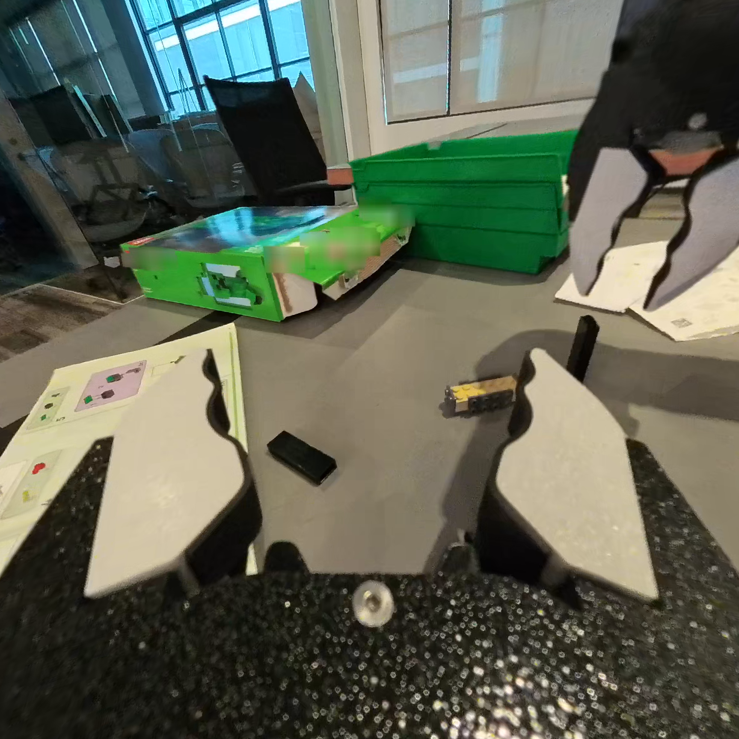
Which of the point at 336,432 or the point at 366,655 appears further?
the point at 336,432

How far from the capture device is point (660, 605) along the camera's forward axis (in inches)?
2.14

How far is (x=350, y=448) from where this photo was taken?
9.13 inches

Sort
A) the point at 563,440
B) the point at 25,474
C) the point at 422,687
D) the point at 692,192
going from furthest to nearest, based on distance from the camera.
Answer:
the point at 25,474, the point at 692,192, the point at 563,440, the point at 422,687

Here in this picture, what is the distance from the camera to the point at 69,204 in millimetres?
2767

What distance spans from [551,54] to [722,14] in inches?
157.75

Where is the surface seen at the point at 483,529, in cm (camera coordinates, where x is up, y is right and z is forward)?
(-3.6, 2.5, 7.8)

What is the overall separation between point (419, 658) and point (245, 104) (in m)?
1.469

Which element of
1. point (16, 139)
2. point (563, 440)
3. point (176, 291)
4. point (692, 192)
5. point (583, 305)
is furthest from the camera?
point (16, 139)

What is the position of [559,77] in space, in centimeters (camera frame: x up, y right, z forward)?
(252.1, 164.2, 293.7)

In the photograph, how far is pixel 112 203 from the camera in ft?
9.147

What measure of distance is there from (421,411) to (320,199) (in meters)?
1.017

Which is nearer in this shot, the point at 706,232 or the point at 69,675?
the point at 69,675

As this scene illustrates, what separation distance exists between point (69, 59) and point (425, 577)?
675.9 centimetres

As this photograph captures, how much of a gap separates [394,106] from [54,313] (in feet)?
12.209

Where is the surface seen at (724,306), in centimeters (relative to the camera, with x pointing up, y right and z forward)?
(5.4, 30.5, 29.5)

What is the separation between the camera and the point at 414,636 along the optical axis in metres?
0.047

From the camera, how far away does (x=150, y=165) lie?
10.349ft

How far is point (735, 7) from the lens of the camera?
0.125m

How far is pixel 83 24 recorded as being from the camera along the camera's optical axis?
13.782ft

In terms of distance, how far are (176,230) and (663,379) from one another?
577 millimetres

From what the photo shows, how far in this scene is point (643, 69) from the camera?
155 millimetres
